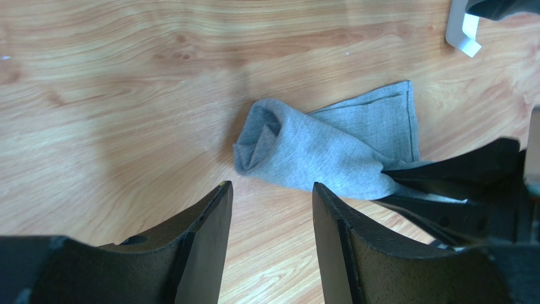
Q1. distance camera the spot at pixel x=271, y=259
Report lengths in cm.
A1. 23.0

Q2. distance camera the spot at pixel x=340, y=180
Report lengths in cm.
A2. 21.0

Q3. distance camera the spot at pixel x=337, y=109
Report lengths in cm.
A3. 24.6

